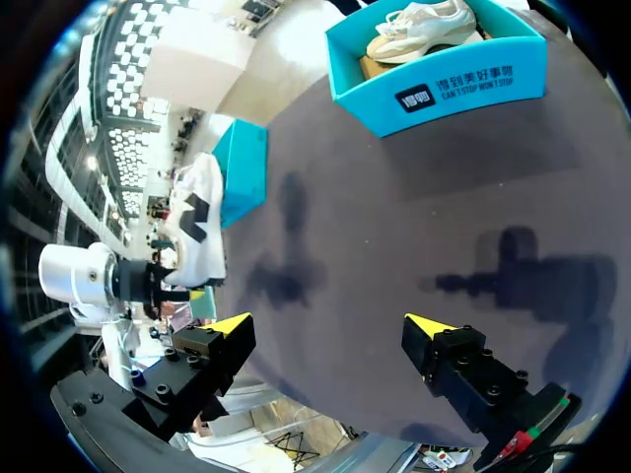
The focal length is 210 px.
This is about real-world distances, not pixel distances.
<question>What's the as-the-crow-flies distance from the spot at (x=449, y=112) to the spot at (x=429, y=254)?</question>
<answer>Around 252 mm.</answer>
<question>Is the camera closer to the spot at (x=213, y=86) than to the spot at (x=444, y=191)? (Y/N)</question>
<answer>N</answer>
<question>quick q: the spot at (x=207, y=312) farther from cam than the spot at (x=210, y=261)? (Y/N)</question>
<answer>Y</answer>
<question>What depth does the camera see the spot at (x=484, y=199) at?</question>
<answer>It's 243 mm away.</answer>
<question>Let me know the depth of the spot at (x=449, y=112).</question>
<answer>The spot at (x=449, y=112) sits about 263 mm away.</answer>
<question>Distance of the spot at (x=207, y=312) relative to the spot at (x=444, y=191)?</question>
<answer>1650 mm or so.</answer>
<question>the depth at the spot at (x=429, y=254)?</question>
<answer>Its depth is about 303 mm.</answer>
